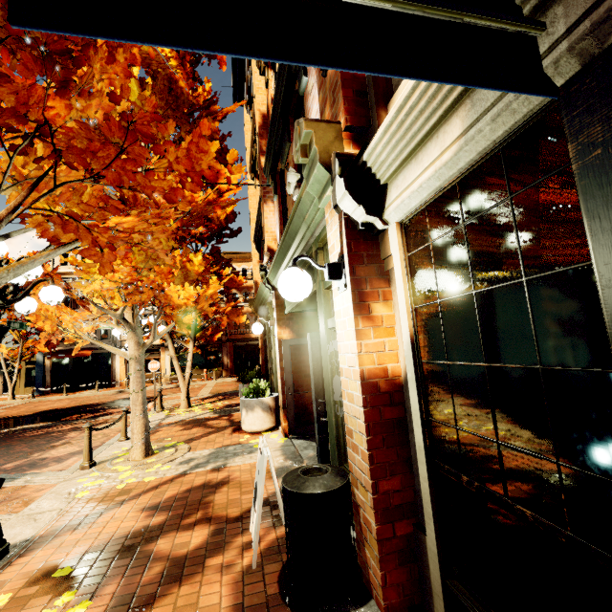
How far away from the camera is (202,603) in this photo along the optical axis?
261 cm

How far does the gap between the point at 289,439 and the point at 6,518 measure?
15.4 ft

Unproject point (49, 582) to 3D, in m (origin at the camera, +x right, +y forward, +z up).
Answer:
(-2.54, 3.03, -2.74)

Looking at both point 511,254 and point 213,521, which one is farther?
point 213,521

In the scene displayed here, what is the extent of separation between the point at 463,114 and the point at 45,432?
568 inches

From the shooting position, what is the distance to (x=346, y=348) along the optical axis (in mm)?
2789

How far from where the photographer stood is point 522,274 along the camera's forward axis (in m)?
1.46

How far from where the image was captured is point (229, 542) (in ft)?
11.2

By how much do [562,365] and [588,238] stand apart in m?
0.53

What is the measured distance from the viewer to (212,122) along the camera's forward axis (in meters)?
7.08

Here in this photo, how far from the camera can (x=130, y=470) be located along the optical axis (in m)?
5.79

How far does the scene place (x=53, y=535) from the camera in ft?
12.7

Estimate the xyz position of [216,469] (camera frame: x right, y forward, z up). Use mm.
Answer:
(-1646, 5633, -3001)

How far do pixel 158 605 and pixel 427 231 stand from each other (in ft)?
12.4

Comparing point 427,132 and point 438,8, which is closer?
point 438,8

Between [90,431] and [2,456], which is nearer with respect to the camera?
[90,431]

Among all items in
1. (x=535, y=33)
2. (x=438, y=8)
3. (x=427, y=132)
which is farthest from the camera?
(x=427, y=132)

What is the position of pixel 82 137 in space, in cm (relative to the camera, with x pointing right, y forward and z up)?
(-120, 165, 91)

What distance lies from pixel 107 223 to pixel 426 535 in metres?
3.65

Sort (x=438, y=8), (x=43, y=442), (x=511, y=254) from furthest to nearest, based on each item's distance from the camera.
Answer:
(x=43, y=442)
(x=511, y=254)
(x=438, y=8)

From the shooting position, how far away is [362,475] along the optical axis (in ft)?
8.41

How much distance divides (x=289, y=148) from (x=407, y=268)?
410 centimetres

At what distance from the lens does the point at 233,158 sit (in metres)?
2.01
